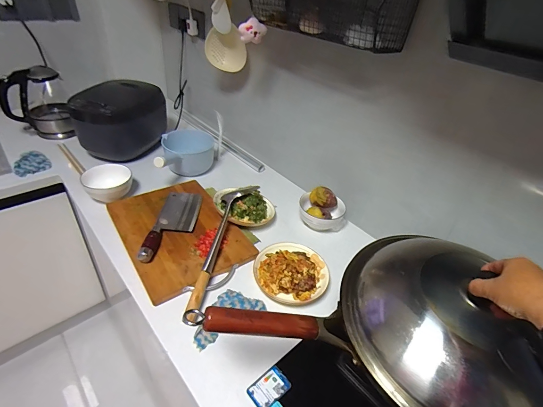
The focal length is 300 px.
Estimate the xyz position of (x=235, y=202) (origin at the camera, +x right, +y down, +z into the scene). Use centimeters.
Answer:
(-9.4, -0.2, 79.8)

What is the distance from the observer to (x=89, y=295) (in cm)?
124.3

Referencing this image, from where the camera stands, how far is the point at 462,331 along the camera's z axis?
41.8 cm

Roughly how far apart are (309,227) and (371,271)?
0.350 metres

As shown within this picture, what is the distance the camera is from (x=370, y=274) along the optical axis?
1.683 feet

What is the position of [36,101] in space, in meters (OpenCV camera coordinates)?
(-0.842, -0.365, 1.090)

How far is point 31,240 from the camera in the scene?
1021 millimetres

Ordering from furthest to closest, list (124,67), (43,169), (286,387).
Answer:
(124,67) → (43,169) → (286,387)

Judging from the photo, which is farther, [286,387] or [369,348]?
[286,387]

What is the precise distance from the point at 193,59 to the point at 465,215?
46.37 inches

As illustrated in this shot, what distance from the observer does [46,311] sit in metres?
1.176

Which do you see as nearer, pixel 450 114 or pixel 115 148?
pixel 450 114

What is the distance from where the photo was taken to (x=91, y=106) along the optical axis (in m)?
0.919

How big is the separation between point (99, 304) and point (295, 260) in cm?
103.6

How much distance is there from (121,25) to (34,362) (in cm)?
144.6

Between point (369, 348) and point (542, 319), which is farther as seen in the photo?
point (369, 348)

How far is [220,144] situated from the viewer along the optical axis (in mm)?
1060

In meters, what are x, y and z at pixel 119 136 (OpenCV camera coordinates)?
(-0.499, -0.219, 1.003)

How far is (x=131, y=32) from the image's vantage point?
1335 millimetres

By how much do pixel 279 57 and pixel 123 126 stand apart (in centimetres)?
54.3

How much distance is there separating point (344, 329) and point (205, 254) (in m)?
0.380

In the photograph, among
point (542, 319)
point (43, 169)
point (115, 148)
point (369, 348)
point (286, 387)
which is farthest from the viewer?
point (115, 148)

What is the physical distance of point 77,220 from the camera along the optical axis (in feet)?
3.434
